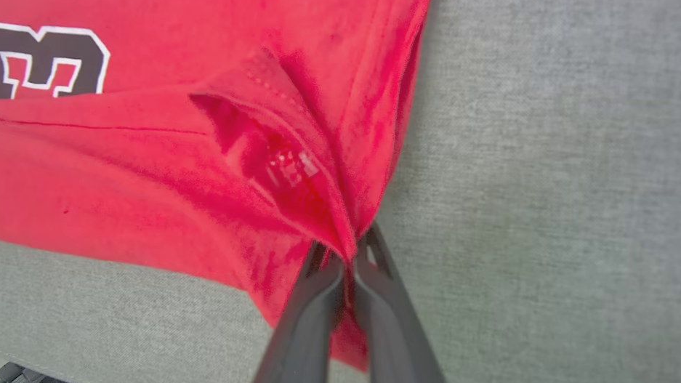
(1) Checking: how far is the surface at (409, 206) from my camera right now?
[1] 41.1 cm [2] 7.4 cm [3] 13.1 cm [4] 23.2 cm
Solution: 3
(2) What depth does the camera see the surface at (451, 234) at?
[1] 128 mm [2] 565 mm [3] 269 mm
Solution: 1
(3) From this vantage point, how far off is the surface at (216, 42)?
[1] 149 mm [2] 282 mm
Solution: 1
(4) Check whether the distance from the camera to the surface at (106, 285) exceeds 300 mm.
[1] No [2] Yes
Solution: 1
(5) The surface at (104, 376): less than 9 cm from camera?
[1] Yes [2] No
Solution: 2
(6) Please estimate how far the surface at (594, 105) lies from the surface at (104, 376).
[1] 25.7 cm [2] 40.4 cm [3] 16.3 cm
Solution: 1
